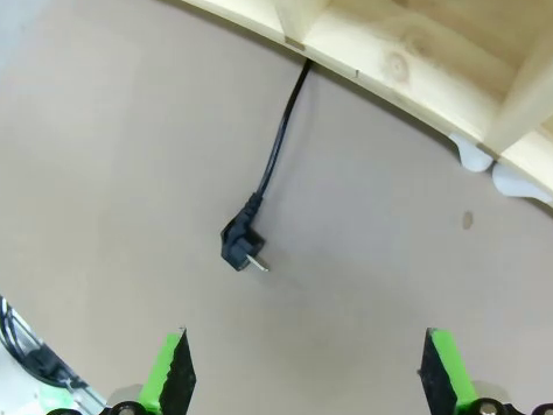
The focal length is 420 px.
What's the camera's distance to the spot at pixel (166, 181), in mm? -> 416 mm.
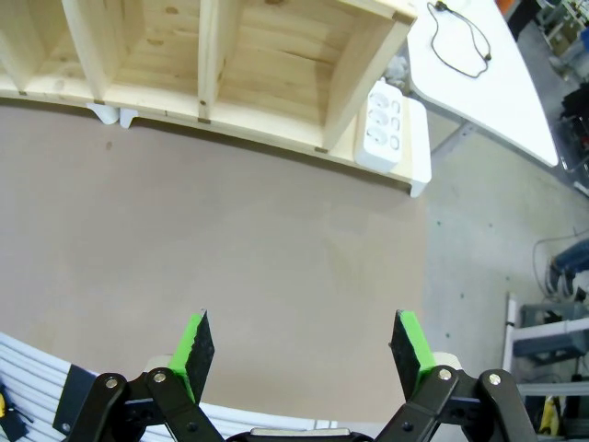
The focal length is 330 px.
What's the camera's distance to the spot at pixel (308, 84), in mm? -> 548 mm.
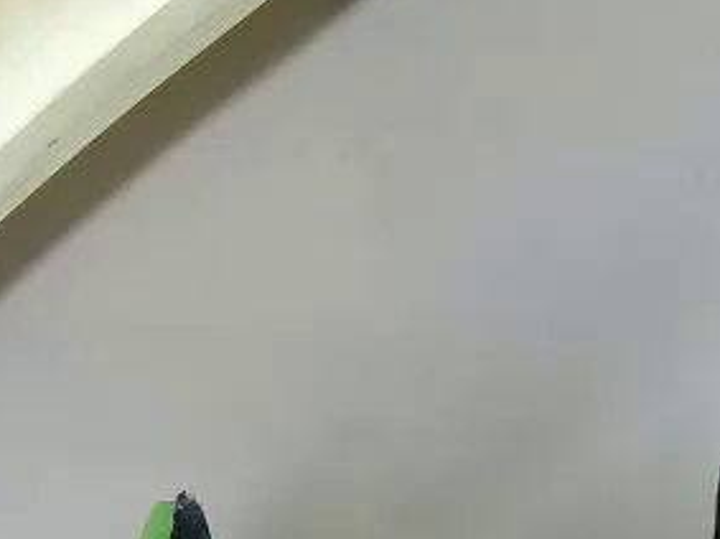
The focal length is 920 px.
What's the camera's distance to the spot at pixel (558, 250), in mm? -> 241 mm.
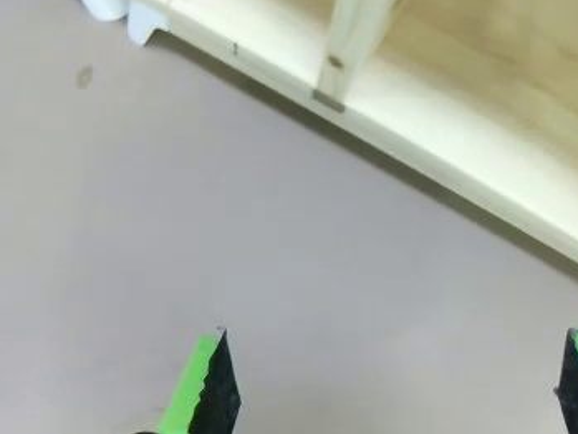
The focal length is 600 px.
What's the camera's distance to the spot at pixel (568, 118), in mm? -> 335 mm.
